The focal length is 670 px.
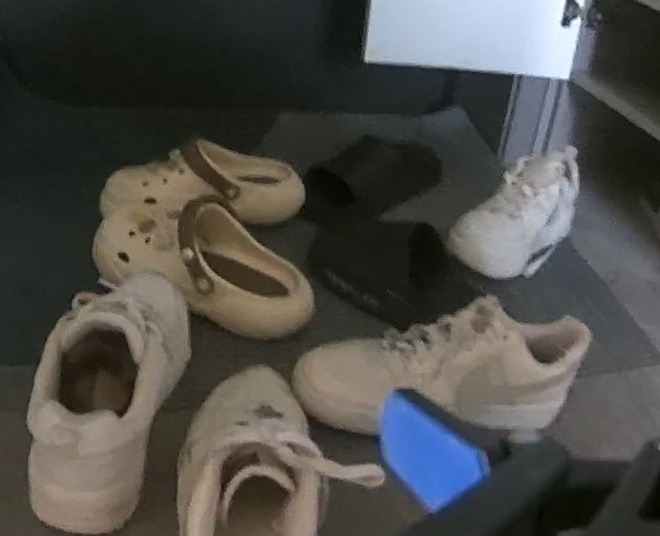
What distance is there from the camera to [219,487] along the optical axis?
1.358 feet

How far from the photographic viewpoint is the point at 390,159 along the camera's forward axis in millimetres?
942

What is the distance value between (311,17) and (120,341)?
78.4 cm

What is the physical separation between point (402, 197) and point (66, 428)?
632 millimetres

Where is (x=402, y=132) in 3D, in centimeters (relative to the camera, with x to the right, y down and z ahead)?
(13.3, -23.5, 116.0)

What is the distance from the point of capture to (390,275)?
28.57 inches

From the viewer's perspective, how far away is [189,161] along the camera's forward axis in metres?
0.788

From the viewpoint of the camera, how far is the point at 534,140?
1.123m

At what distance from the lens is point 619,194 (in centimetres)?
110.3

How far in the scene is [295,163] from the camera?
39.59 inches

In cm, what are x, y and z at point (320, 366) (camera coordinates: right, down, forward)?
(-0.7, 8.5, 57.6)

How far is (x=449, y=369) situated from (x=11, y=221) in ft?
1.855

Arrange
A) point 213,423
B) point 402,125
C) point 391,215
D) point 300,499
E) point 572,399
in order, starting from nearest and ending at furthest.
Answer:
1. point 300,499
2. point 213,423
3. point 572,399
4. point 391,215
5. point 402,125

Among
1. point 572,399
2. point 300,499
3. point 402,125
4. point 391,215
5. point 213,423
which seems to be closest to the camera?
point 300,499

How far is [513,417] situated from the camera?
0.599 meters

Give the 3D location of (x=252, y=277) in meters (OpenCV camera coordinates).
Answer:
(-0.081, 0.010, 0.699)

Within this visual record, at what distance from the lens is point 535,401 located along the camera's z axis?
59.0 centimetres

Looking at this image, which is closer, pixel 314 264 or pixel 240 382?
pixel 240 382

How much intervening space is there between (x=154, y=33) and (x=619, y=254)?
81.5 cm

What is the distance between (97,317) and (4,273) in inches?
10.94

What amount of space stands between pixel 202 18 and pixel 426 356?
74.3cm

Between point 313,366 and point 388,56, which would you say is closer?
point 313,366
